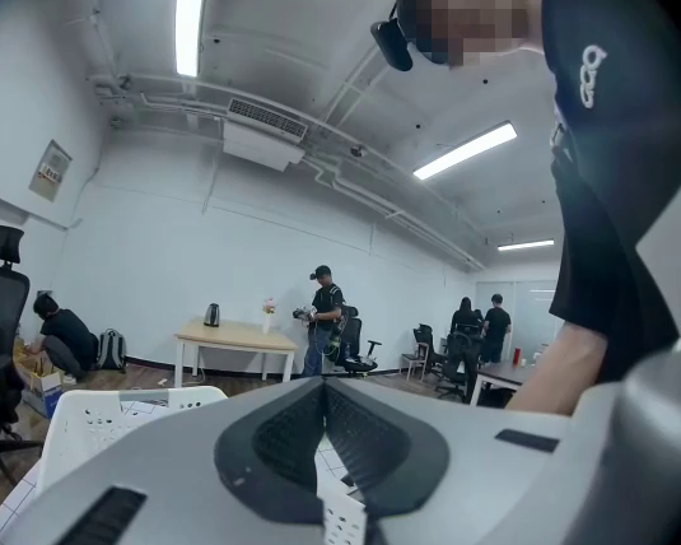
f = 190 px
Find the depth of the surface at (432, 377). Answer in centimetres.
337.1 centimetres
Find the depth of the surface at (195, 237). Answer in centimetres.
199.3 centimetres
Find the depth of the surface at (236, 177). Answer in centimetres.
229.9 centimetres
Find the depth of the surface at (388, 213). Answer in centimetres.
309.8 centimetres
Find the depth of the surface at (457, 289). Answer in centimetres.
496.3 centimetres
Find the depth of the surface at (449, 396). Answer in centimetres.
255.5 centimetres
